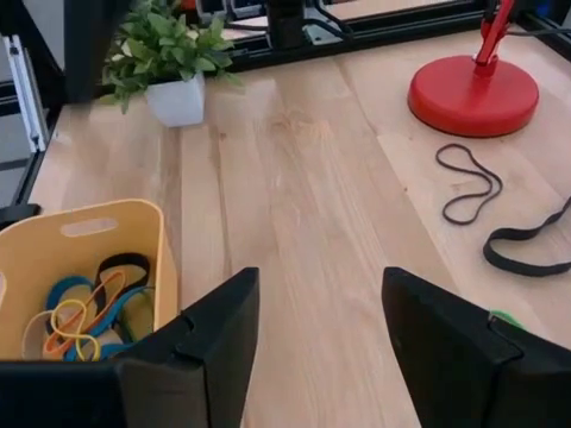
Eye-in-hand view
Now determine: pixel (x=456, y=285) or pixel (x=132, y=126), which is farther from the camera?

Pixel (x=132, y=126)

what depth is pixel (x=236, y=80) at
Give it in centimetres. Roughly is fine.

51cm

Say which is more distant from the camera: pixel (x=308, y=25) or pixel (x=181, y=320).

Pixel (x=308, y=25)

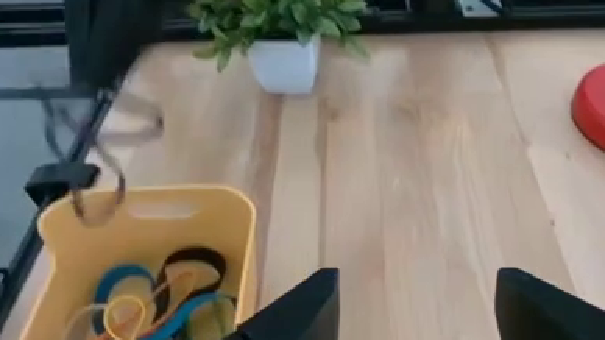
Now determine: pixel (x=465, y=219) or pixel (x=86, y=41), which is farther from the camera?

Pixel (x=465, y=219)

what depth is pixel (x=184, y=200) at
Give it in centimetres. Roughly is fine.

35cm

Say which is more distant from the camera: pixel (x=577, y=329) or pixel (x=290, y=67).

Pixel (x=290, y=67)

